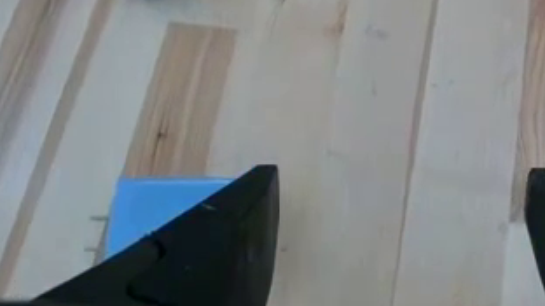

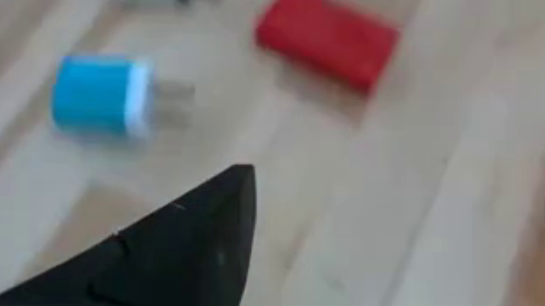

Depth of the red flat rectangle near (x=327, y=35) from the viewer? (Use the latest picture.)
25.8 cm
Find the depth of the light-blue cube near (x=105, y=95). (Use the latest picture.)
23.1 cm
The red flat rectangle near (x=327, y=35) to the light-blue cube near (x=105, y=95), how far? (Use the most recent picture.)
9.9 cm
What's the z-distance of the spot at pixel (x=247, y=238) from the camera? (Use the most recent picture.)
10.2 cm
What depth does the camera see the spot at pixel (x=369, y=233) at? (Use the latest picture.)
24.6 cm
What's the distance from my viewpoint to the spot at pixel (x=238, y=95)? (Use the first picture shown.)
27.8 cm
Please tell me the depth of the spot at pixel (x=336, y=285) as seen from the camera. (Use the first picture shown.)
24.6 cm
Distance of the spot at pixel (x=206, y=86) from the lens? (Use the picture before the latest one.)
28.2 cm
